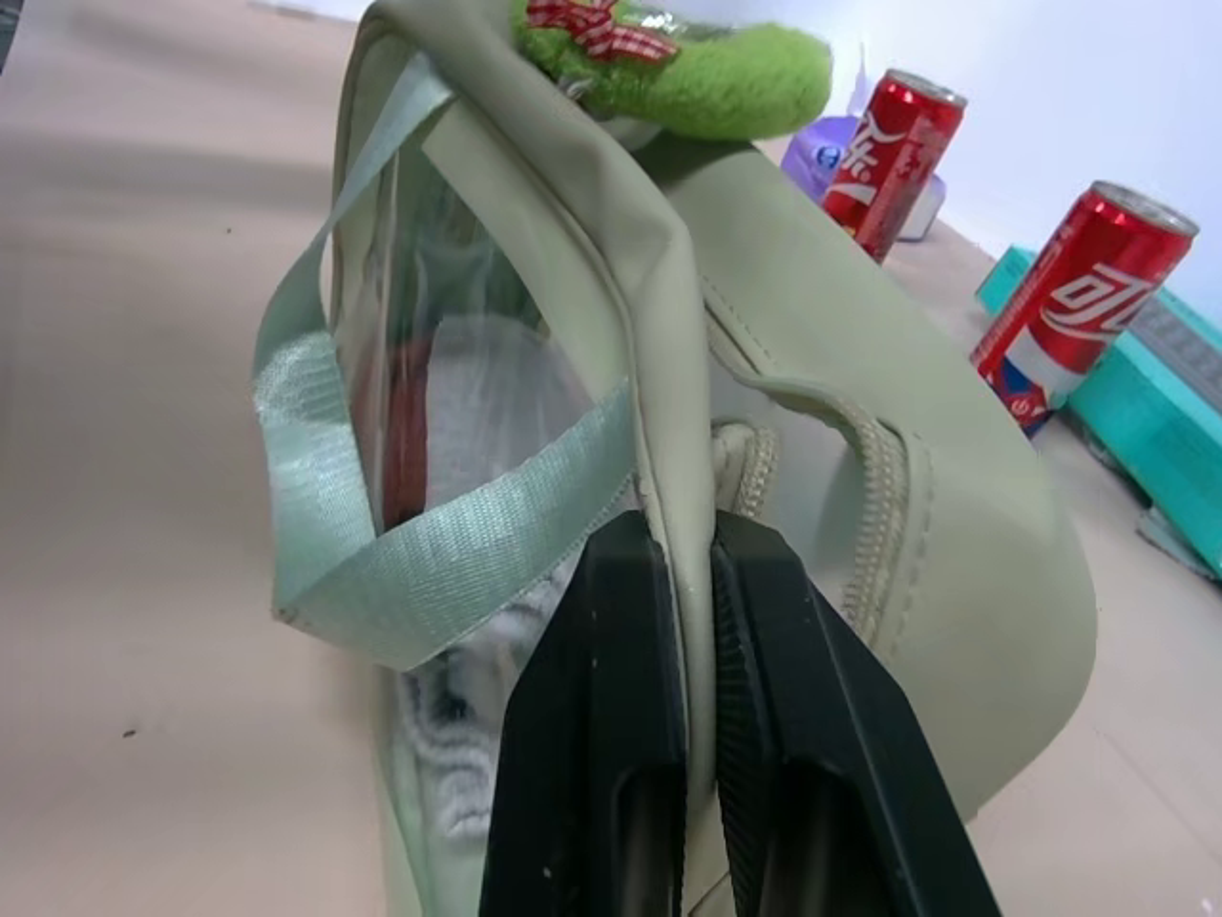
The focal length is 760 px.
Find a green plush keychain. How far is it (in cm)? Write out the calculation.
Location: (634, 62)
Opposite edges: (523, 49), (826, 95)
Apparent span = √((826 − 523)² + (95 − 49)²) = 306 px
Real span ≈ 6.2 cm
Distance from the camera = focal length × real span / apparent span = 760 × 6.2 / 306 = 15.4 cm
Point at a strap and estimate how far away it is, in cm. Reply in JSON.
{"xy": [392, 597], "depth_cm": 12.6}
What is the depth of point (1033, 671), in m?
0.097
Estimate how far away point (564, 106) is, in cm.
14.3
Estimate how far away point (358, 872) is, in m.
0.178
